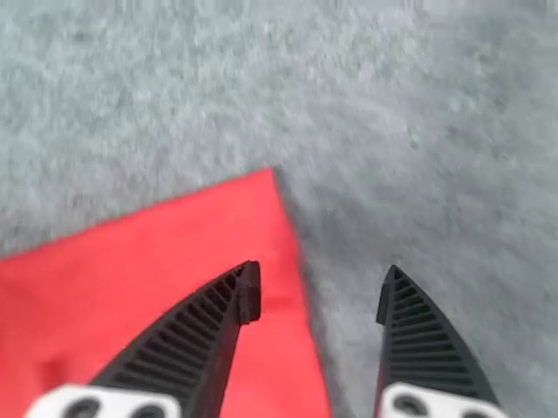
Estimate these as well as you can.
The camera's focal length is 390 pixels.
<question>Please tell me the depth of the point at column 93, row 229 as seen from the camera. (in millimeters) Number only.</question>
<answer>156</answer>
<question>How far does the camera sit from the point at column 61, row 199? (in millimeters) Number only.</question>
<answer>155</answer>
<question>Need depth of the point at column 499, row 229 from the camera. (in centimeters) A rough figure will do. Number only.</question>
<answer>16</answer>
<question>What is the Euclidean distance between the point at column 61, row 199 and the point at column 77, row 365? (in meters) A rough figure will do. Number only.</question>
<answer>0.07</answer>
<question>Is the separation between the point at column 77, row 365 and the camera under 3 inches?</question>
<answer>No</answer>
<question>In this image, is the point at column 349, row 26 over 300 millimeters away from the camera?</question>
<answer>No</answer>
